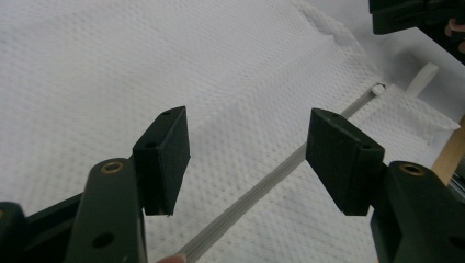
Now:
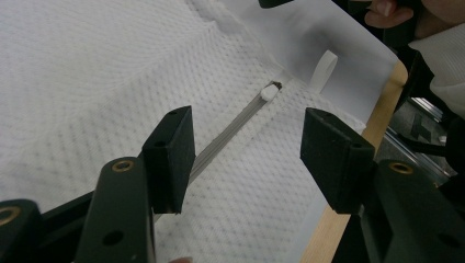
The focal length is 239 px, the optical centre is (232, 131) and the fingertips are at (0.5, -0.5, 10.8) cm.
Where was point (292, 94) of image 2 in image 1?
[394, 94]
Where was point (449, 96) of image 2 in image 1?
out of view
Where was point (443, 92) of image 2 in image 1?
out of view
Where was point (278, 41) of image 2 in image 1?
[377, 56]
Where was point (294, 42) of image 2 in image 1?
[388, 59]
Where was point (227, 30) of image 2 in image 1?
[341, 42]
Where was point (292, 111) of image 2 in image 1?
[394, 106]
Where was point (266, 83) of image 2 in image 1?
[373, 83]
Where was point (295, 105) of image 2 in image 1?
[397, 103]
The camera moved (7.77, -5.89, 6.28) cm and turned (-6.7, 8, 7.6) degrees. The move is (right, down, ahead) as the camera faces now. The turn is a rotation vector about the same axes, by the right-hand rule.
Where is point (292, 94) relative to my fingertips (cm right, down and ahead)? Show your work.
Match in image 1: (394, 94)
Lens distortion: small
Without the rotation = (394, 94) rotated by (6.7, -8, -7.6) degrees = (346, 51)
Parallax in x = 346 - 292 = 54 px
Pixels from centre = 346 - 232 = 114 px
Depth = (focal length × move right - pixels from centre × move ahead) / parallax = (239 × 7.77 - 114 × 6.28) / 54 = (1857.03 - 715.92) / 54 = 1141.11 / 54 = 21.1 cm
Right of the camera = (x - centre x) × depth / focal length = (292 - 232) × 21.1 / 239 = 5.3 cm
Down from the camera = (y - centre y) × depth / focal length = (94 - 131) × 21.1 / 239 = -3.3 cm
From the fingertips = (right, down, depth) - fingertips = (5.3, -3.3, 21.1) - (0.5, -0.5, 10.8) = (4.8, -2.8, 10.3) cm
Would closing now pinch that exact spot? no
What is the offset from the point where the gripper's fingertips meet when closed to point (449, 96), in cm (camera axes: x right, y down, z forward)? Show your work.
Match in image 1: out of view, so can't triangulate
Depth ≈ 22.4 cm
Right of the camera ≈ 20.5 cm
Down from the camera ≈ -3.3 cm
From the fingertips = (right, down, depth) - fingertips = (20.5, -3.3, 22.4) - (0.5, -0.5, 10.8) = (20.0, -2.8, 11.6) cm
Would closing now pinch that exact spot? no
